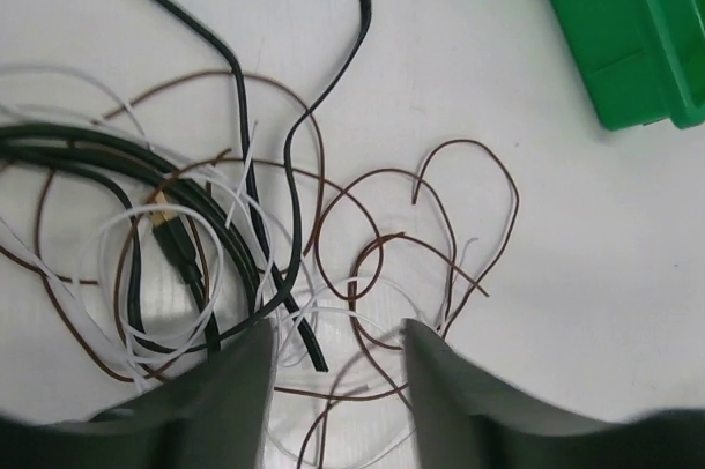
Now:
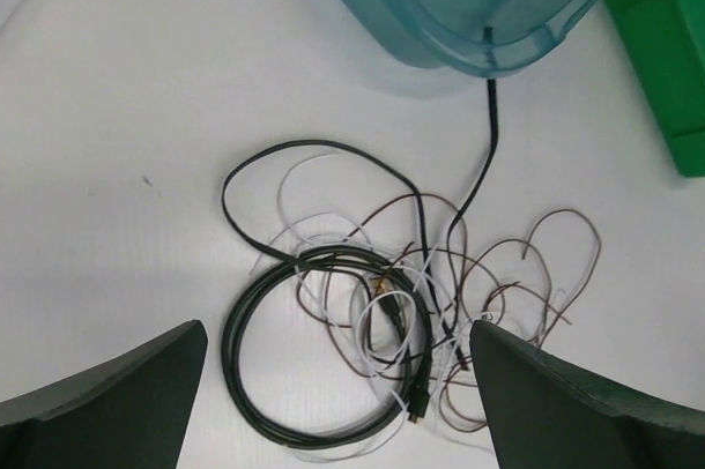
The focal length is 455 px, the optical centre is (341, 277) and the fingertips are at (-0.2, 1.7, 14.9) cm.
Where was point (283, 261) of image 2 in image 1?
out of view
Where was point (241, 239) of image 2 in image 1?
out of view
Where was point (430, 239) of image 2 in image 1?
[260, 147]
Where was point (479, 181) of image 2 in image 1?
[341, 72]
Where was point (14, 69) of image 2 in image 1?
out of view
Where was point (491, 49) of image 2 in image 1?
out of view
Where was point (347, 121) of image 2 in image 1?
out of view
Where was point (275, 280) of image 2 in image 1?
out of view
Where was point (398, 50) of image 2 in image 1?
out of view
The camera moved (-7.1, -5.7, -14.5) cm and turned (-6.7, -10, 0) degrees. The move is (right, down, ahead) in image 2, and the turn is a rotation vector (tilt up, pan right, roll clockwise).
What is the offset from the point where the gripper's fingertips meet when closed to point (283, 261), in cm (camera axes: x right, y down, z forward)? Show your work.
In image 1: out of view, so can't triangulate
Estimated depth ≈ 31.9 cm
Right of the camera = (x - centre x) × depth / focal length = (283 - 341) × 31.9 / 455 = -4.1 cm
Down from the camera = (y - centre y) × depth / focal length = (261 - 277) × 31.9 / 455 = -1.1 cm
Offset = (right, down, depth) - fingertips = (-4.1, -1.1, 31.9) - (-0.2, 1.7, 14.9) = (-3.9, -2.8, 17.0) cm
Would closing now pinch that exact spot? no
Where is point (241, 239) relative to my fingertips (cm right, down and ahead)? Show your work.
In image 1: out of view, so can't triangulate
Estimated depth ≈ 31.1 cm
Right of the camera = (x - centre x) × depth / focal length = (241 - 341) × 31.1 / 455 = -6.8 cm
Down from the camera = (y - centre y) × depth / focal length = (239 - 277) × 31.1 / 455 = -2.6 cm
Offset = (right, down, depth) - fingertips = (-6.8, -2.6, 31.1) - (-0.2, 1.7, 14.9) = (-6.6, -4.3, 16.2) cm
Would closing now pinch that exact spot? no
